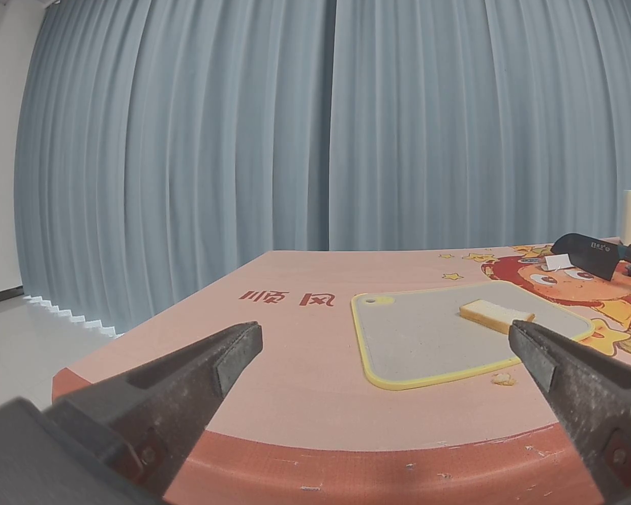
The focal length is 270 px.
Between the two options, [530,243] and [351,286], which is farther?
[530,243]

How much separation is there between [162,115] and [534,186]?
1.988m

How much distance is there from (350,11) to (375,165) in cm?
80.1

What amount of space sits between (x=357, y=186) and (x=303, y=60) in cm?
66.2

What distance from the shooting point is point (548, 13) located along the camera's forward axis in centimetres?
70.0

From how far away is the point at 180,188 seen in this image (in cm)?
134.8

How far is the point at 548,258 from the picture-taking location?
38.4 centimetres

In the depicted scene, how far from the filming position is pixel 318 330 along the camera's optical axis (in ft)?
1.018

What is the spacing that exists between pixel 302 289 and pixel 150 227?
1.355m

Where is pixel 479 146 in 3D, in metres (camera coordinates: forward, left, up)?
(0.990, -0.738, 0.471)

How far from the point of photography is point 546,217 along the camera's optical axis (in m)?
1.001

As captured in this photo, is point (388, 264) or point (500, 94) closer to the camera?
point (388, 264)

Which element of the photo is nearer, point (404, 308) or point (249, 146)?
point (404, 308)

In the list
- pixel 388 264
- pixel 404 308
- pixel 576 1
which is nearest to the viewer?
pixel 404 308

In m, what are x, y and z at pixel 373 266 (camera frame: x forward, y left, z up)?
(0.557, -0.121, -0.032)

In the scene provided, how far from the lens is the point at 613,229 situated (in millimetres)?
903

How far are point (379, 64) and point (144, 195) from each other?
1.430 m

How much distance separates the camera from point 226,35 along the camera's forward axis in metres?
1.117

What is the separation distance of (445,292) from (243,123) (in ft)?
3.930

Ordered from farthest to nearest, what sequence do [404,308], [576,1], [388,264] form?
[576,1], [388,264], [404,308]

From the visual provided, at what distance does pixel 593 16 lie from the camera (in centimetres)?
59.3

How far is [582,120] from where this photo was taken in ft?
2.689

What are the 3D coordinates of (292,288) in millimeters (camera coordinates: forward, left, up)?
(452, 38, -59)
